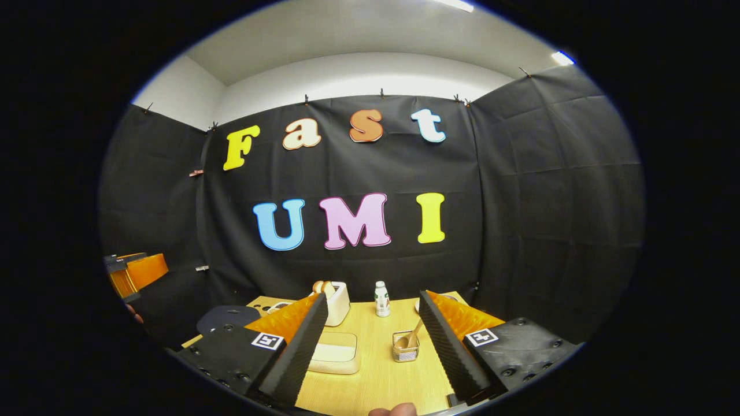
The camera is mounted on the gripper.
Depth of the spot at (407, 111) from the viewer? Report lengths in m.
1.038 m
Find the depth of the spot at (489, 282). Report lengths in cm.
88.5 cm
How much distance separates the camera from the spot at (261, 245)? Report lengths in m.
0.933 m
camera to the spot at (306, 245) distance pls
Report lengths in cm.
95.5 cm
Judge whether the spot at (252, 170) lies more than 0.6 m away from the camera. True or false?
true
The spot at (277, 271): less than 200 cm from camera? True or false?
true
